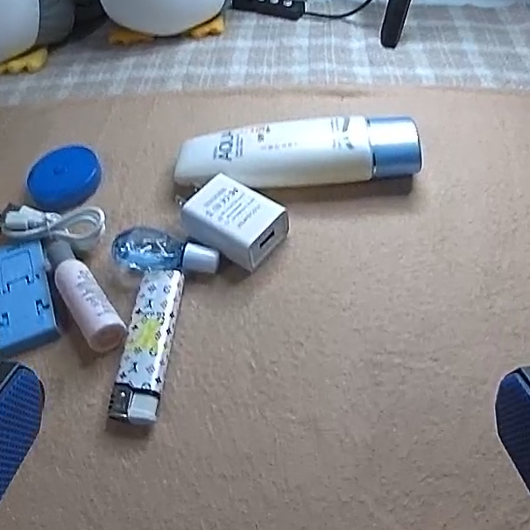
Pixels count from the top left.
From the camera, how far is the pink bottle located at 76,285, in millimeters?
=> 261 mm
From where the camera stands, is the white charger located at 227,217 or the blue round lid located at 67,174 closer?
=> The white charger
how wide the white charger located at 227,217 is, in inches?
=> 1.5 in
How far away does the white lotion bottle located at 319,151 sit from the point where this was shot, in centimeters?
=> 30.2 cm
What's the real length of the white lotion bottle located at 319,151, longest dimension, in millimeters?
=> 141 mm
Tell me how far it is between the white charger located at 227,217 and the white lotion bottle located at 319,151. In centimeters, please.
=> 6.6 cm
